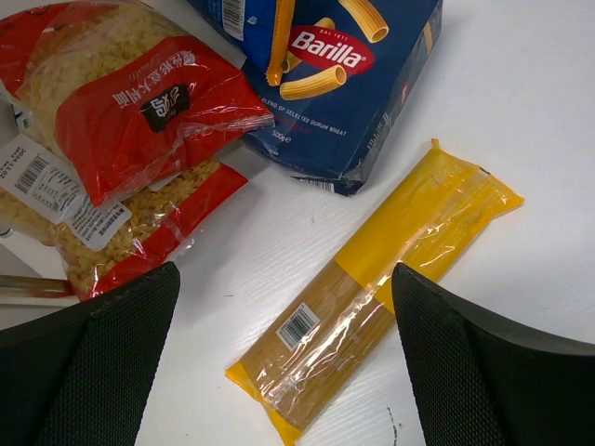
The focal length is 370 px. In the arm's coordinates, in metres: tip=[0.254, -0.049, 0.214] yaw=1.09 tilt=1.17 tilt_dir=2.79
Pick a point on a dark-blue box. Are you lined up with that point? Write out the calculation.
Dark-blue box: pixel (327, 137)
Where the gripper would land if lowered vertically: (349, 298)
Error right in the image: about -0.009 m
Error up in the image: about 0.131 m
Image right, in the arm's axes = (cos(yaw), sin(yaw)) = (cos(1.09), sin(1.09)) = (0.462, 0.887)
Image up, in the arm's axes = (-sin(yaw), cos(yaw)) = (-0.887, 0.462)
Move = error right * image right + error up * image up = -0.009 * (0.462, 0.887) + 0.131 * (-0.887, 0.462) = (-0.120, 0.053) m
New position = tip + move = (0.254, -0.049) + (-0.120, 0.053) = (0.134, 0.004) m
Length of the move = sqrt((-0.120)^2 + 0.053^2) = 0.131 m
Lined up (within 0.02 m)? 0.131 >= 0.02, so no
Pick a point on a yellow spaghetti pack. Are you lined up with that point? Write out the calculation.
Yellow spaghetti pack: pixel (298, 366)
Where the gripper would land if lowered vertically: (349, 298)
Error right in the image: about -0.046 m
Error up in the image: about -0.058 m
Image right, in the arm's axes = (cos(yaw), sin(yaw)) = (cos(1.09), sin(1.09)) = (0.462, 0.887)
Image up, in the arm's axes = (-sin(yaw), cos(yaw)) = (-0.887, 0.462)
Move = error right * image right + error up * image up = -0.046 * (0.462, 0.887) + (-0.058) * (-0.887, 0.462) = (0.030, -0.068) m
New position = tip + move = (0.254, -0.049) + (0.030, -0.068) = (0.284, -0.117) m
Length of the move = sqrt(0.030^2 + (-0.068)^2) = 0.074 m
Lined up (within 0.02 m)? 0.074 >= 0.02, so no
